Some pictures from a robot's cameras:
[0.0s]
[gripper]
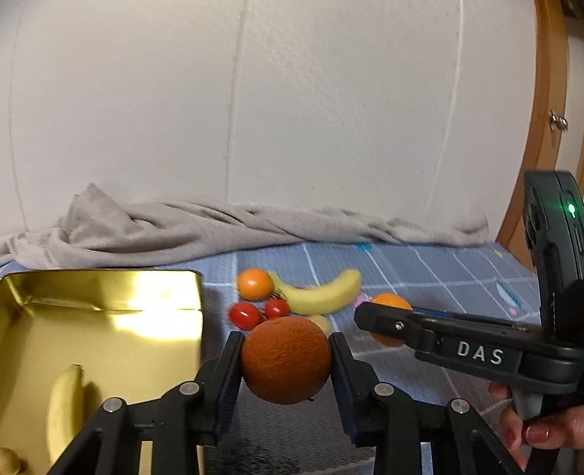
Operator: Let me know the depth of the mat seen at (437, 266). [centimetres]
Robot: around 40.8 cm
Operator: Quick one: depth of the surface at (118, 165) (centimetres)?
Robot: around 31.7 cm
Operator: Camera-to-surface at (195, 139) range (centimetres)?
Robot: around 33.9 cm
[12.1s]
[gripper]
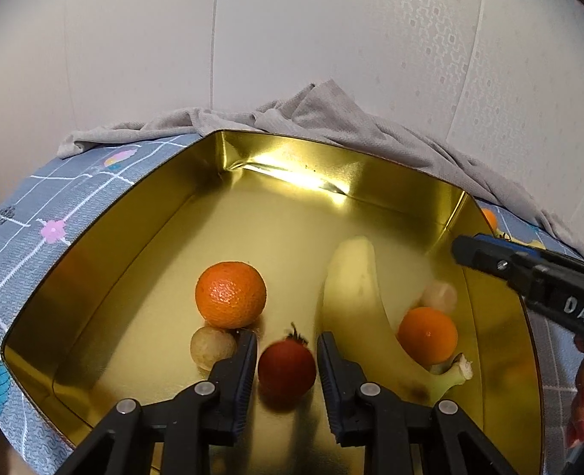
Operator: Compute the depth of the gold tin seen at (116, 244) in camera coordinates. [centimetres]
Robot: around 15.3 cm
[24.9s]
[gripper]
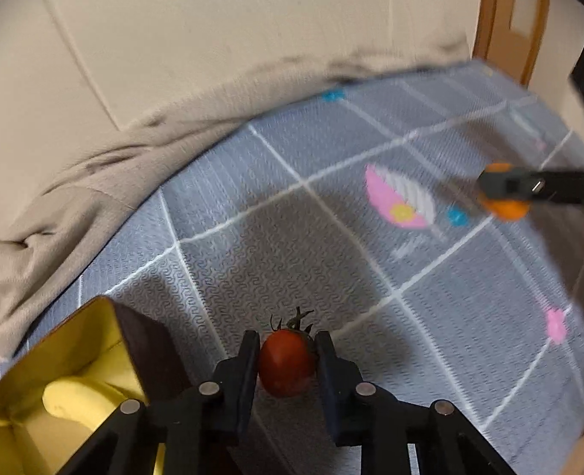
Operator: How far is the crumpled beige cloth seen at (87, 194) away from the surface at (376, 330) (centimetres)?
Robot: around 29.8 cm
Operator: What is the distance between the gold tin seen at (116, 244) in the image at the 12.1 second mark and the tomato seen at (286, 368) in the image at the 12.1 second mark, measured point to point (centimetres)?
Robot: around 14.2 cm
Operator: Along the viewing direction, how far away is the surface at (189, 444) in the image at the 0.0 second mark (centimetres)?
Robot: around 4.9 cm
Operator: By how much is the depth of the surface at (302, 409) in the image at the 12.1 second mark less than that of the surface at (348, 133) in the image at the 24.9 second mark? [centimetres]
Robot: 15.3 cm
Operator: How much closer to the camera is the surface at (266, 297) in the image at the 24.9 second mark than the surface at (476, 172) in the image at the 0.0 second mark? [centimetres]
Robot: 31.3 cm
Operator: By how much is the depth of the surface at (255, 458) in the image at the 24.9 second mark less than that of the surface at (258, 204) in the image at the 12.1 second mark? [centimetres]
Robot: 12.5 cm
